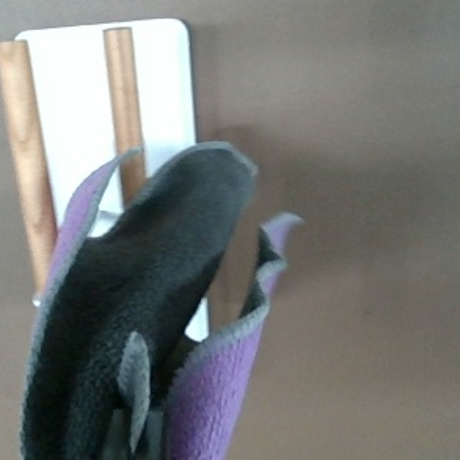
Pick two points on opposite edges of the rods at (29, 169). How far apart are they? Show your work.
True size ≈ 10.2 cm
Edge pixels: (9, 41), (46, 269)
Apparent size = √((46 - 9)² + (269 - 41)²) = 231 px
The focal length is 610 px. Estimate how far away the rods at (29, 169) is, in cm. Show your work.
Distance from the camera = focal length · true size / apparent size = 610 · 10.2 / 231 = 26.9 cm
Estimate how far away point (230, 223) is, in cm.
22.4
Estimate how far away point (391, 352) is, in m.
0.436
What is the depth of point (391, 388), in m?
0.447
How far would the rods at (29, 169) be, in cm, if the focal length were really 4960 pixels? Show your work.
Distance from the camera = focal length · true size / apparent size = 4960 · 10.2 / 231 = 219.0 cm
